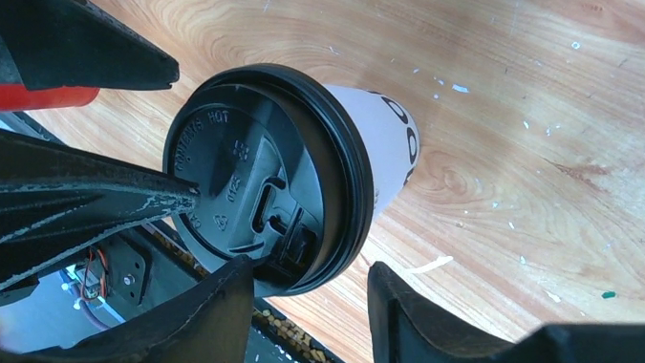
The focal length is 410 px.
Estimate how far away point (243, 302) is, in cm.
12.9
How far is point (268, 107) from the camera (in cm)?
13.3
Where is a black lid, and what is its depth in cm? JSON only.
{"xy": [266, 145], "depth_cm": 13.7}
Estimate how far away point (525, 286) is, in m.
0.231
